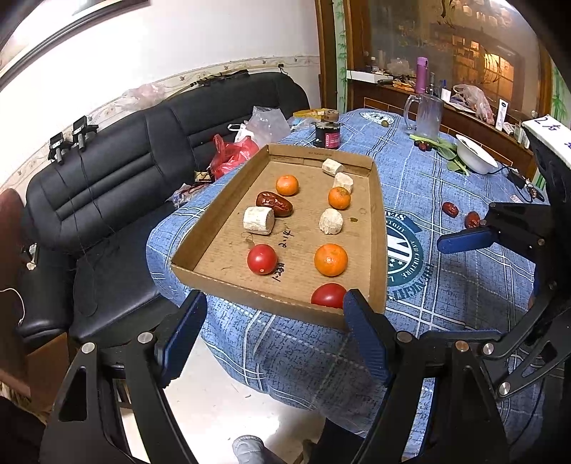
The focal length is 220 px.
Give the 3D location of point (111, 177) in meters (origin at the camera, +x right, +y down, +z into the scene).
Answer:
(-0.781, -0.268, 0.809)

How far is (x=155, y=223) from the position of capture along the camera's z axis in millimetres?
885

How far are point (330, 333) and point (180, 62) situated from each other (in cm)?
144.6

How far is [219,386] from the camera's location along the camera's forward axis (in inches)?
29.06

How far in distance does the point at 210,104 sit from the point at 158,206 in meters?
0.598

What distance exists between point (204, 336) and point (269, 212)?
16.6cm

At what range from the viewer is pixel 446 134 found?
549 mm

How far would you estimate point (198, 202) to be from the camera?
0.329 m

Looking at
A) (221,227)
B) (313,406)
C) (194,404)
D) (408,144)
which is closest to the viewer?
(313,406)

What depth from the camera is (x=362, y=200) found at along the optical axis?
1.044ft

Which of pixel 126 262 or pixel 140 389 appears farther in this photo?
pixel 126 262

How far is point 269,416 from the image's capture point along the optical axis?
641 mm

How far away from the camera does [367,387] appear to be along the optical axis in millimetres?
139

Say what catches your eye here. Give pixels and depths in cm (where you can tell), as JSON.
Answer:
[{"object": "dark jar", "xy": [327, 135], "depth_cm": 43.5}, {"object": "white bowl", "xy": [474, 155]}, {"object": "glass mug", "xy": [425, 114]}, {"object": "black sofa", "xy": [106, 172], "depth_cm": 78.6}, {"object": "shallow cardboard tray", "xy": [378, 227], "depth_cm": 24.4}]

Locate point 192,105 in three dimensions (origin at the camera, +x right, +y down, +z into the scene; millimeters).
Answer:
(-430, -666, 942)

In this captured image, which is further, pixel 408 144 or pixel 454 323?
pixel 408 144

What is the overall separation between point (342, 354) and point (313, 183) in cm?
26.2

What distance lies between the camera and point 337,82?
1.334 metres
